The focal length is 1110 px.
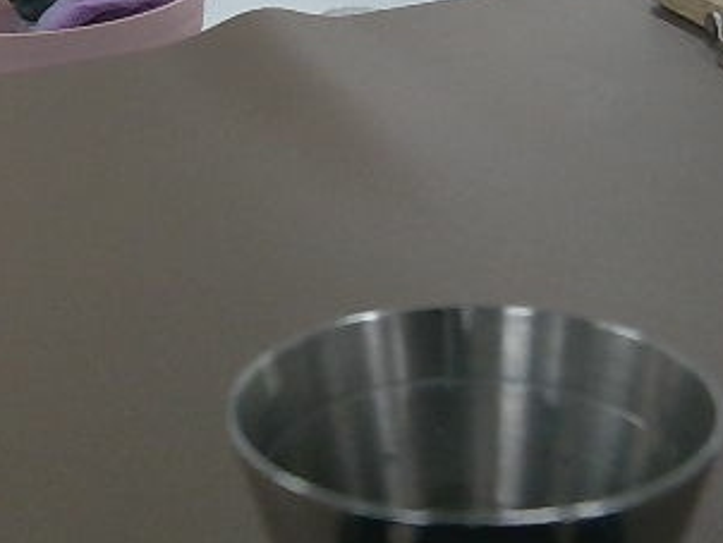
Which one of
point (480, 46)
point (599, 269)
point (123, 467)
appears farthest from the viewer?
point (480, 46)

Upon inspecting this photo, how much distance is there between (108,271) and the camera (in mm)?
400

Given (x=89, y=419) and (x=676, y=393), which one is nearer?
(x=676, y=393)

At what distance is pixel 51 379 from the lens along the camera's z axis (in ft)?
1.137

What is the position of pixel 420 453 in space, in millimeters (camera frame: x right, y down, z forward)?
(7, 22, 135)

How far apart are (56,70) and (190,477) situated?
343 millimetres

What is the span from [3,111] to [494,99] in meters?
0.237

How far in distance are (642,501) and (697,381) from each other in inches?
1.45

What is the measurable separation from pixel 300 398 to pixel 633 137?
0.368 meters

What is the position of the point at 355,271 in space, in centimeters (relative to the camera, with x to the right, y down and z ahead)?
(-0.2, 0.0, 39.0)

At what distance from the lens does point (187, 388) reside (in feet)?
1.107

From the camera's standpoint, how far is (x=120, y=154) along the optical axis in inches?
19.16

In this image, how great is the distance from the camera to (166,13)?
0.692m

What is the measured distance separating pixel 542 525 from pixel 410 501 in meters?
0.032

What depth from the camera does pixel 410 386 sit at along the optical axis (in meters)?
0.134

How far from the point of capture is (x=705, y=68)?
53.2 centimetres

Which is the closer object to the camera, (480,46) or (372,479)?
(372,479)

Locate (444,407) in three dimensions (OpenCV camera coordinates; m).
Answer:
(0.010, 0.016, 0.135)

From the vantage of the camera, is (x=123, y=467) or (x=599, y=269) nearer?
(x=123, y=467)

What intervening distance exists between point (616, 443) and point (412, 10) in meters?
0.526

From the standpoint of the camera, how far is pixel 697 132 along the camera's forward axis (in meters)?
0.471

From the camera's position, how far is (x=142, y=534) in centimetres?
28.7

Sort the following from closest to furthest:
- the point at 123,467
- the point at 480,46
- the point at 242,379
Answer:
the point at 242,379
the point at 123,467
the point at 480,46
